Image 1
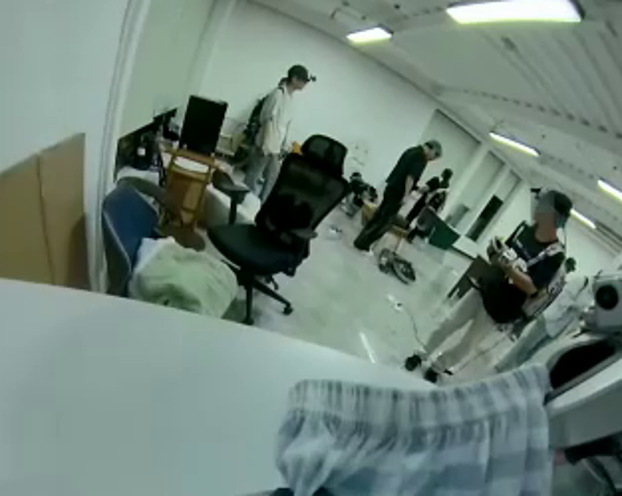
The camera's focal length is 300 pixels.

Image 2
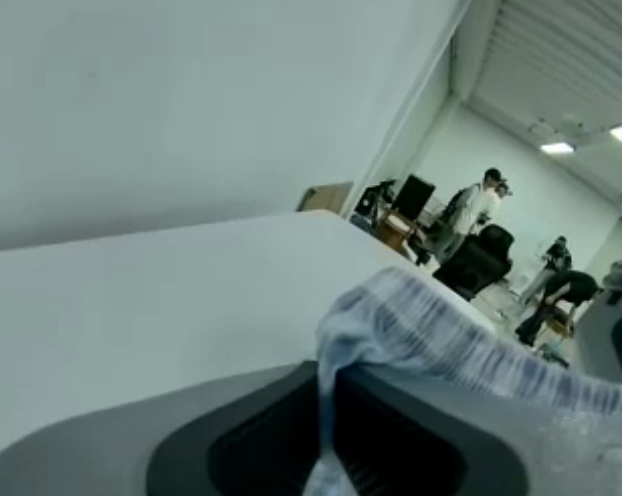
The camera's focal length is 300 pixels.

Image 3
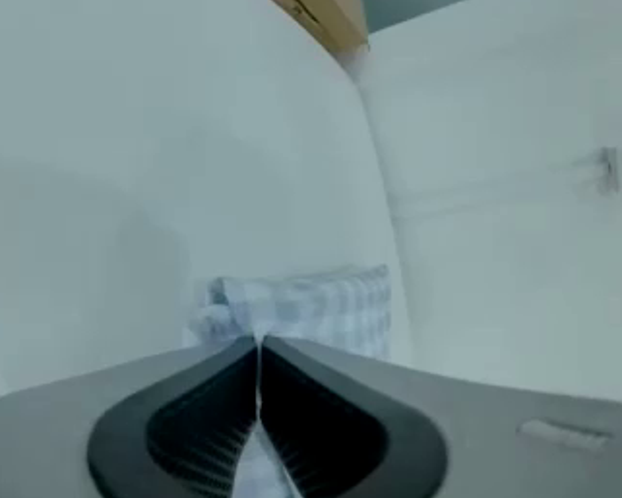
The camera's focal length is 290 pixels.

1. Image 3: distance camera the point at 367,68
519 millimeters
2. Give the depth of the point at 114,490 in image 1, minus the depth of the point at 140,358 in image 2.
-163 millimeters
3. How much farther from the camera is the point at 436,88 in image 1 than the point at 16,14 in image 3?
5023 millimeters
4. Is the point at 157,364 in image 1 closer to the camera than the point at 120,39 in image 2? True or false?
true
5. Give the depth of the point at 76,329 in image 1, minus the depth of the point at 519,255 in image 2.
-4301 millimeters
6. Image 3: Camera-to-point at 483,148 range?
522 millimeters
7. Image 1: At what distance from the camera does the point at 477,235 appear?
5715 millimeters
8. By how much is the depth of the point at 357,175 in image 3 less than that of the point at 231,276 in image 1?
907 millimeters
